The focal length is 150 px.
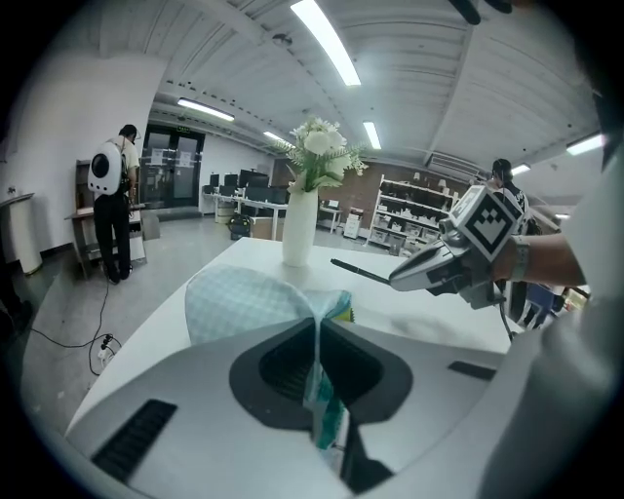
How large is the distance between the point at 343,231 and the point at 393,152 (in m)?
2.823

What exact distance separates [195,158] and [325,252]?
5187mm

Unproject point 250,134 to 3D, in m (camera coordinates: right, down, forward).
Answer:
(-1.913, -3.405, 3.498)

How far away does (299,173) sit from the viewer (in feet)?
0.868

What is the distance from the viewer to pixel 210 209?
3.986 m

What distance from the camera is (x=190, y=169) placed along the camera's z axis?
3.203m

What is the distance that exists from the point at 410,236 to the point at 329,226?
2473 millimetres

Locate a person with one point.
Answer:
(111, 210)

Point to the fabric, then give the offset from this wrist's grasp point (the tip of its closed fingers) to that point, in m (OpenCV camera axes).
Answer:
(248, 303), offset (-0.069, -0.003, 0.014)

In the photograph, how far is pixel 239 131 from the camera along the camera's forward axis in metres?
3.273

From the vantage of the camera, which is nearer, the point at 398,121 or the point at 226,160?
the point at 398,121

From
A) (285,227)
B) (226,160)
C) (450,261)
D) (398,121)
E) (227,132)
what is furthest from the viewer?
(226,160)

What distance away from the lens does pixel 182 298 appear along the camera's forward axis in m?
0.174

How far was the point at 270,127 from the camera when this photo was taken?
3.299 meters

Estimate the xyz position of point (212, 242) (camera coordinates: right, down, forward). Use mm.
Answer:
(-1815, -117, 2295)

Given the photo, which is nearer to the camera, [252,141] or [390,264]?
[390,264]

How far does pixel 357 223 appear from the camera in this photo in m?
4.144

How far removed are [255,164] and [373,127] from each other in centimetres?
429.9

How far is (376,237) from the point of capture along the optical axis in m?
3.925
